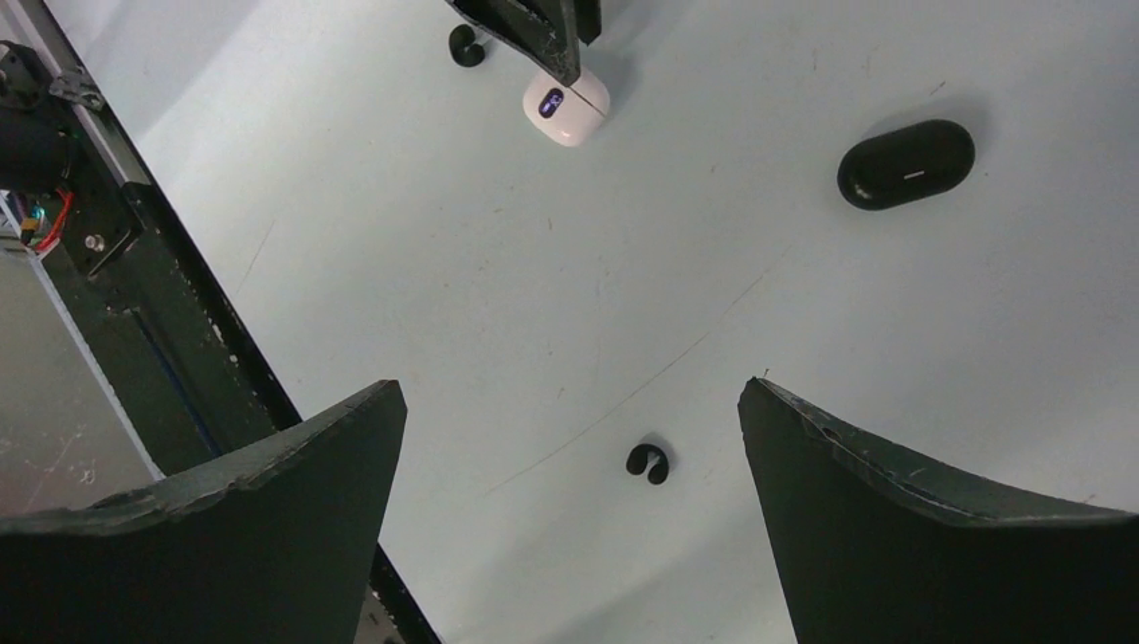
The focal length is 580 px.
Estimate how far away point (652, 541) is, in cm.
37.2
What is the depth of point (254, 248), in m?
0.44
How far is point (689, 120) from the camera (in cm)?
35.4
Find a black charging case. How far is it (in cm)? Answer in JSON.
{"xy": [907, 161], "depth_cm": 30.4}
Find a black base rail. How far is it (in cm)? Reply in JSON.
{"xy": [161, 282], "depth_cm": 46.2}
